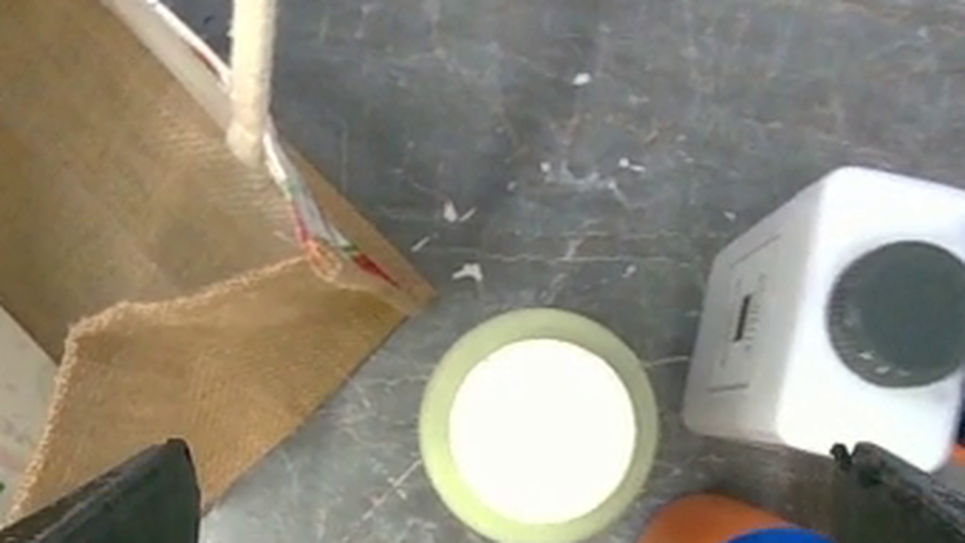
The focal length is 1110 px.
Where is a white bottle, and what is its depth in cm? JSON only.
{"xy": [841, 318], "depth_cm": 26.7}
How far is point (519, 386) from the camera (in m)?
0.284
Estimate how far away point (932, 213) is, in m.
0.280
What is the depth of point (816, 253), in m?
0.281
